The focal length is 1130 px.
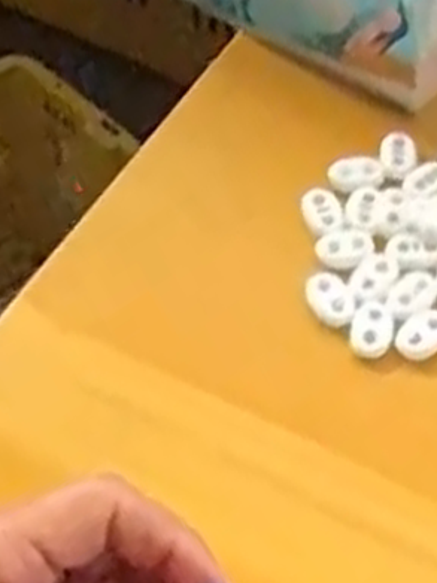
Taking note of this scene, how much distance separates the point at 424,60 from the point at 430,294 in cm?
10.2

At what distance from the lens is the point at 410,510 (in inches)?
14.65

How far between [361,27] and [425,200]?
3.08 inches

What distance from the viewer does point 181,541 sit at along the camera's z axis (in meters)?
0.309

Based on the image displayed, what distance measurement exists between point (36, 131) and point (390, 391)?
0.570m

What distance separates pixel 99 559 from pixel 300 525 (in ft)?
0.268

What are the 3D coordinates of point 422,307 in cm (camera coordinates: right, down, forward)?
(7.5, 0.6, 41.0)

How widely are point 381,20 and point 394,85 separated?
2.7 centimetres

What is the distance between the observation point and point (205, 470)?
36.6 cm

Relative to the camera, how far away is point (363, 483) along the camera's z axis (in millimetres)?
375

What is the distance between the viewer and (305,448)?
0.378 metres

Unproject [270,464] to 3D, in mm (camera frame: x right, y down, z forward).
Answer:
(17, 57, 373)

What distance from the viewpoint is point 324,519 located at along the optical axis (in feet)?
1.201

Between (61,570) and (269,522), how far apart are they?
0.082m

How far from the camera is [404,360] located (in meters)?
0.403

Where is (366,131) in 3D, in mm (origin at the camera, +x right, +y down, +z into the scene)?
(60, -66, 458)

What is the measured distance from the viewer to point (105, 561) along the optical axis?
0.306 m

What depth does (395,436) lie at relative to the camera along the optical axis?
15.22 inches
